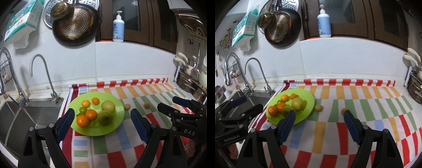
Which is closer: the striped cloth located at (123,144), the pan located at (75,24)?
striped cloth
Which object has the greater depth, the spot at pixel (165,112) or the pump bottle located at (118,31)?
pump bottle located at (118,31)
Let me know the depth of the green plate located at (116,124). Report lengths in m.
0.237
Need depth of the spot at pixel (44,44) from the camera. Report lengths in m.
0.286
